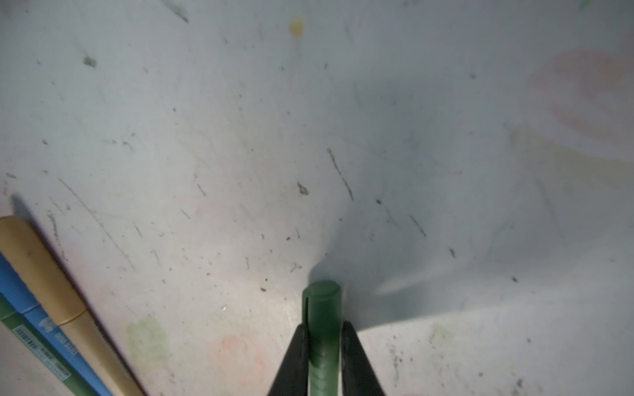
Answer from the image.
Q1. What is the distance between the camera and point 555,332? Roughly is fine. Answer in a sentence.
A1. The z-distance from the camera to point 555,332 is 8 centimetres.

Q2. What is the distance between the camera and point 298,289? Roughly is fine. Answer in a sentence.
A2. The z-distance from the camera to point 298,289 is 10 centimetres.

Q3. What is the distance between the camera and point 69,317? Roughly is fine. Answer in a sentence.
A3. The z-distance from the camera to point 69,317 is 13 centimetres.

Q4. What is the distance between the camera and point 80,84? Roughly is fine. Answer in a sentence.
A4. The z-distance from the camera to point 80,84 is 9 centimetres.

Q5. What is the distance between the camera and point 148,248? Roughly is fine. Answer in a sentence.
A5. The z-distance from the camera to point 148,248 is 11 centimetres.

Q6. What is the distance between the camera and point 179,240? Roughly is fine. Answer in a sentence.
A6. The z-distance from the camera to point 179,240 is 10 centimetres.

